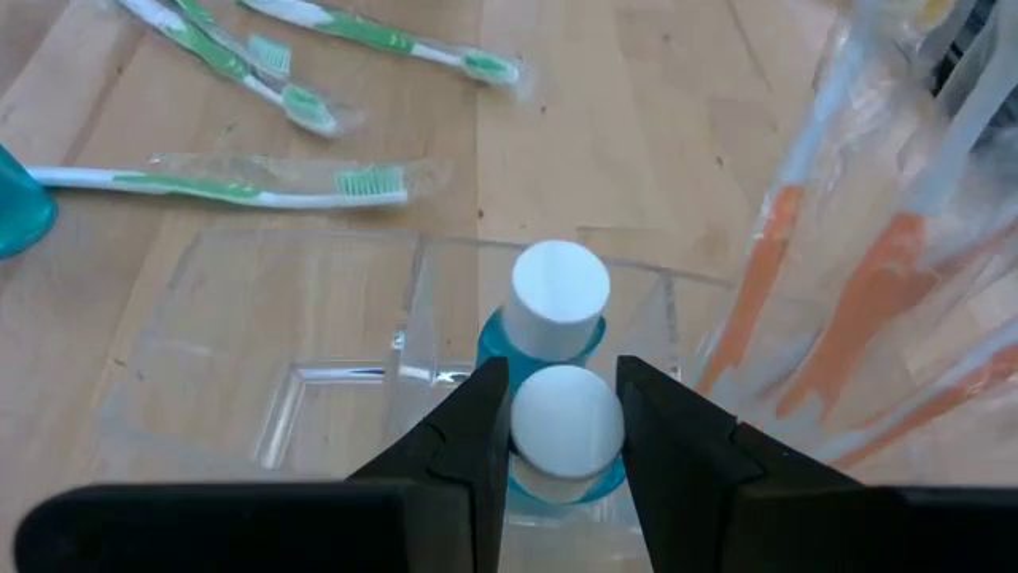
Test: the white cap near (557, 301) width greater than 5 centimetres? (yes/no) no
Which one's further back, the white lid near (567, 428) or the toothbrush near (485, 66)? the toothbrush
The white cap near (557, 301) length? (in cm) 2.8 centimetres
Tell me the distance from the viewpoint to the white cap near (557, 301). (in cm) 11.4 centimetres
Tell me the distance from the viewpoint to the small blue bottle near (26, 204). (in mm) 205 millimetres
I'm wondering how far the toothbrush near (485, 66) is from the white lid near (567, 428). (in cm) 24.4 centimetres
